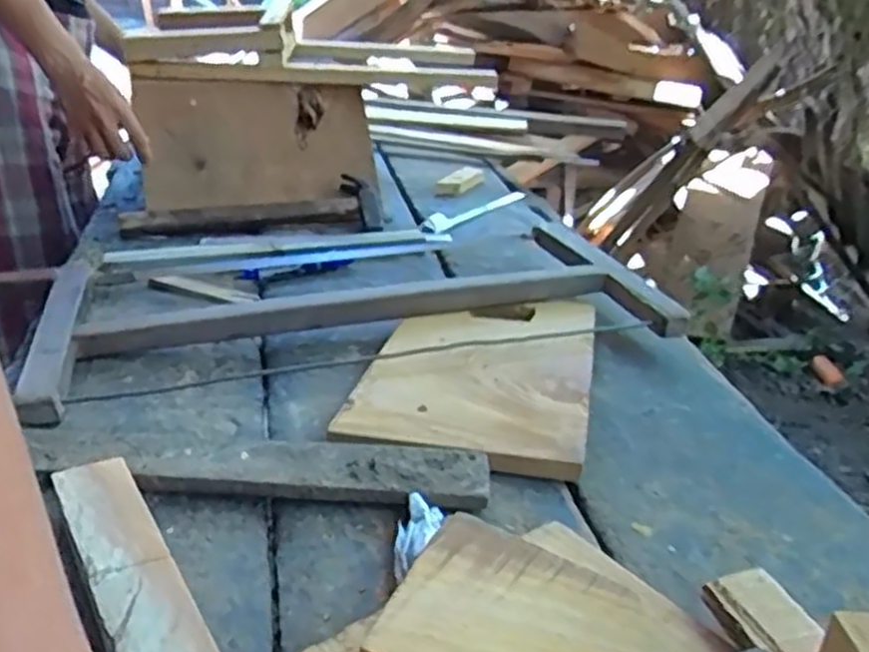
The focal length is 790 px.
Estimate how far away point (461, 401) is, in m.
0.688
